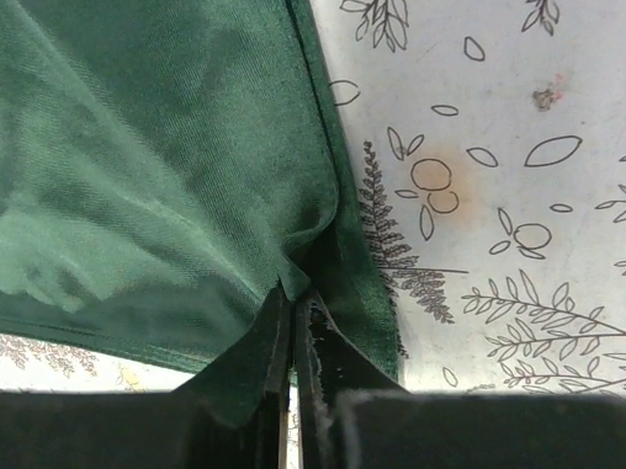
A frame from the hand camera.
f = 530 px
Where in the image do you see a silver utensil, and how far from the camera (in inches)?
no silver utensil in this image
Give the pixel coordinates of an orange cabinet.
not in frame
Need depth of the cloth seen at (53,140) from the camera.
6.8in
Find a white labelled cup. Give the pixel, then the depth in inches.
no white labelled cup in this image
